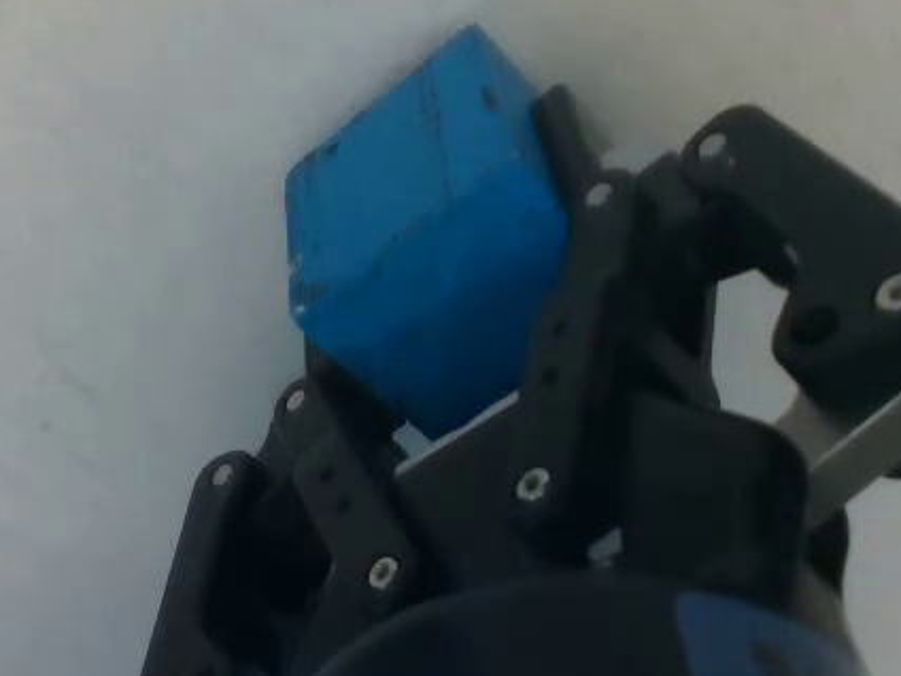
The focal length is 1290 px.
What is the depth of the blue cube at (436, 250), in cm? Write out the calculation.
Actual size ≈ 5.3 cm
Endpoints: (319, 345), (544, 164)
Size in pixels = sqrt((544 - 319)^2 + (345 - 164)^2) = 289 px
Depth = focal length * actual size / size in pixels = 1290 * 5.3 / 289 = 23.7 cm
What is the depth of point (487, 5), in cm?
26.4
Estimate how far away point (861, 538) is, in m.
0.371
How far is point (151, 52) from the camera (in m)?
0.268
